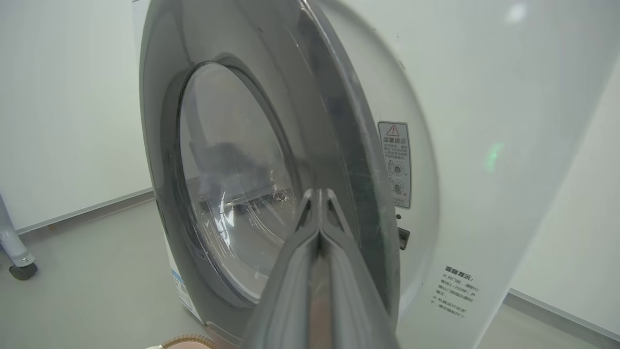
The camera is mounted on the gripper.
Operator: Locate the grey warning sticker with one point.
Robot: (395, 164)
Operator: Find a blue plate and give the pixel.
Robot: Not in the image
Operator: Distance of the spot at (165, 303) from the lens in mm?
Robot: 619
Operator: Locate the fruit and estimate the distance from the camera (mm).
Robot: Fruit not found
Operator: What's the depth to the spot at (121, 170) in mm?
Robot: 885
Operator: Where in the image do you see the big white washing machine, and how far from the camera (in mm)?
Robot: (474, 121), 149 millimeters
